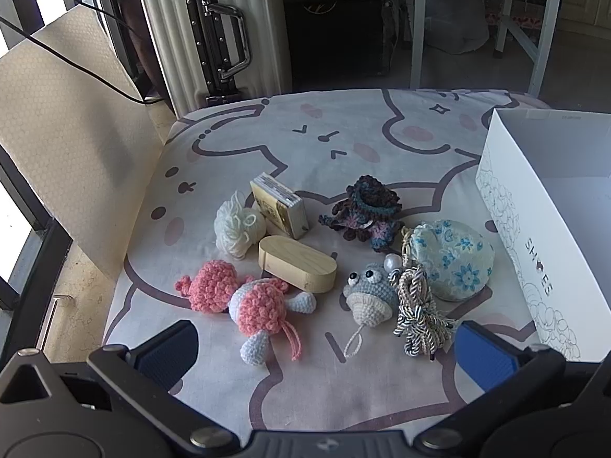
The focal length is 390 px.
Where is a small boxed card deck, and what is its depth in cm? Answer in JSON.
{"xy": [278, 205], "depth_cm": 43.2}
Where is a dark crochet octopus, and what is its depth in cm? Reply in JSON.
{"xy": [366, 213], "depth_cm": 40.5}
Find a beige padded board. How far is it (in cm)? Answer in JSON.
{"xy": [61, 123], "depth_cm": 39.0}
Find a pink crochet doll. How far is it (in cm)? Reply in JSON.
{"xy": [249, 302], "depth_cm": 35.1}
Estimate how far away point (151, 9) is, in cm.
54.5
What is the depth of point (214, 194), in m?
0.525
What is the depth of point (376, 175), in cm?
52.6
